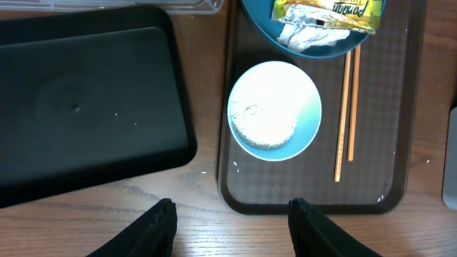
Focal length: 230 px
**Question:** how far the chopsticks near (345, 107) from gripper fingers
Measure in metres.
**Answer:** The chopsticks near (345, 107) is located 0.308 m from the end effector's fingertips.

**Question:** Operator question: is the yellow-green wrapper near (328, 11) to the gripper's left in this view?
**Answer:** No

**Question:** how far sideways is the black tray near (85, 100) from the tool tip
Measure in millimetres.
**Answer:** Measured left/right from the fingertips, the black tray near (85, 100) sits 176 mm left.

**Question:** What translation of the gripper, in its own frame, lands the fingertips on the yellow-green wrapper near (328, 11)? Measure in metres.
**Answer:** Measured from the fingertips in the gripper's frame, the yellow-green wrapper near (328, 11) lies 0.122 m right, 0.078 m up and 0.250 m forward.

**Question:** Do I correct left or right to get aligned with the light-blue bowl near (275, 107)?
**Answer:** The side of the gripper that the light-blue bowl near (275, 107) is on is the right.

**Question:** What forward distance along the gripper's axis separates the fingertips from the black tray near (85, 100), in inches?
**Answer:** The approach depth from the fingertips to the black tray near (85, 100) is about 7.7 in.

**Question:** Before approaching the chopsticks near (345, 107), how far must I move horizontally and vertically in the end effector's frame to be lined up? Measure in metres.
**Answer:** Aligning the claw with the chopsticks near (345, 107) in the gripper frame takes 0.171 m right and 0.050 m down.

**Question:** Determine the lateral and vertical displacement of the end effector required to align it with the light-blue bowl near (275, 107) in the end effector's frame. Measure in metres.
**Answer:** To line the gripper up with the light-blue bowl near (275, 107) in its own frame, it should move 0.061 m right and 0.039 m down.

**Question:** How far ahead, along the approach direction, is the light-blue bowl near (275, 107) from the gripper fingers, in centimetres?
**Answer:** The along-axis distance from the fingertips to the light-blue bowl near (275, 107) works out to 22.3 cm.

